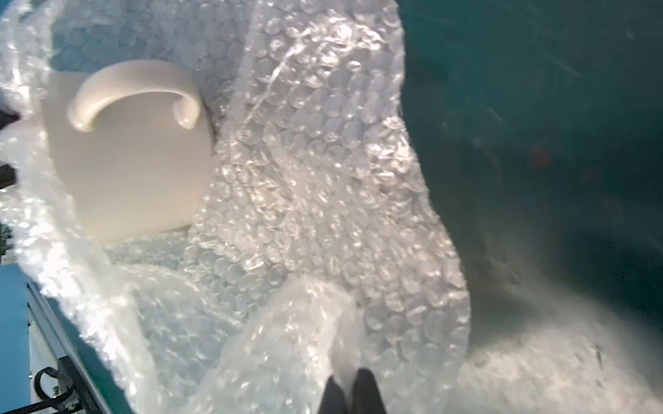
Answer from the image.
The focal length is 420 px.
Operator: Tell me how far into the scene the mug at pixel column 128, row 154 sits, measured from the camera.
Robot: 19.9 centimetres
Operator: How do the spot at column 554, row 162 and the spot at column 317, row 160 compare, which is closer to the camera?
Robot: the spot at column 554, row 162
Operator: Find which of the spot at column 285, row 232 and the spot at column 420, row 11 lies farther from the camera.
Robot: the spot at column 285, row 232
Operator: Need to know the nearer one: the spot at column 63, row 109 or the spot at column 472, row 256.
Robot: the spot at column 472, row 256
